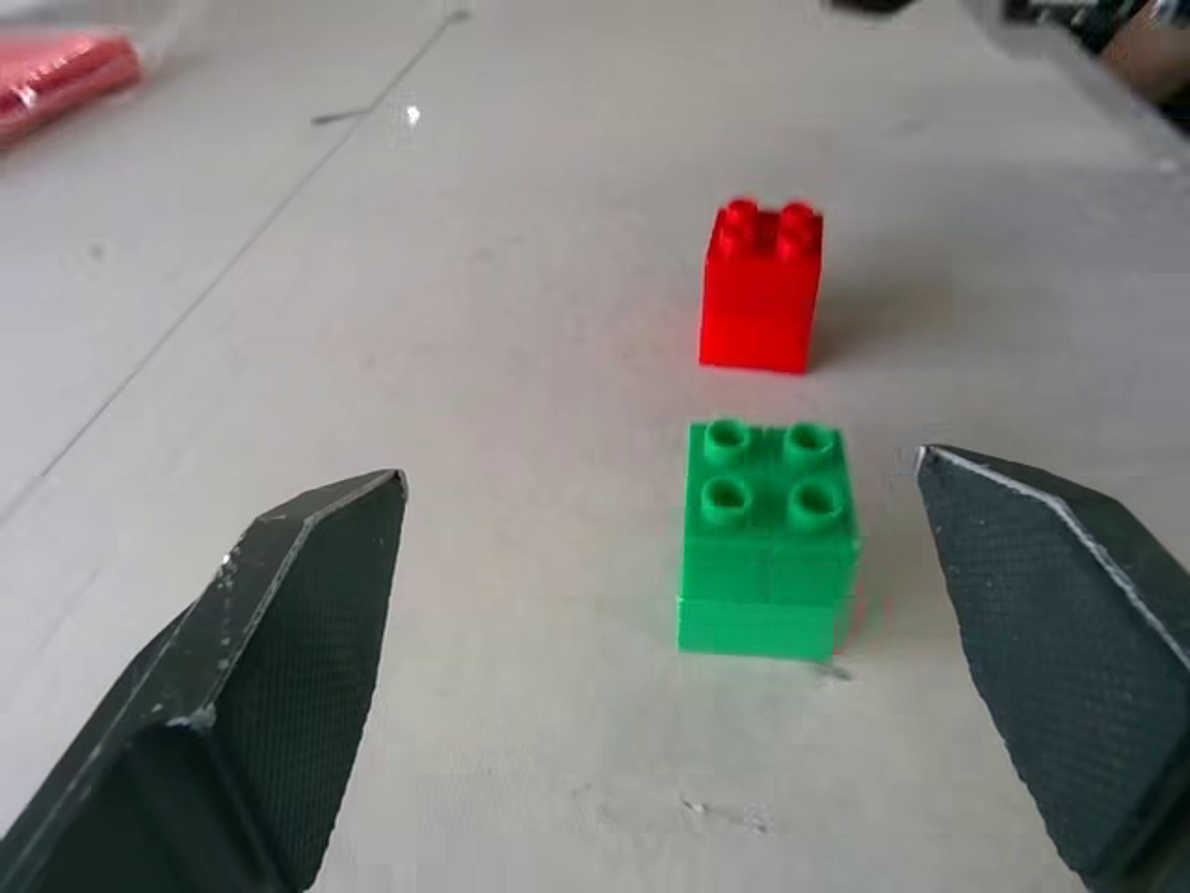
| the green cube grasp width (centimetres) | 3.2 |
| depth of the green cube (centimetres) | 13.5 |
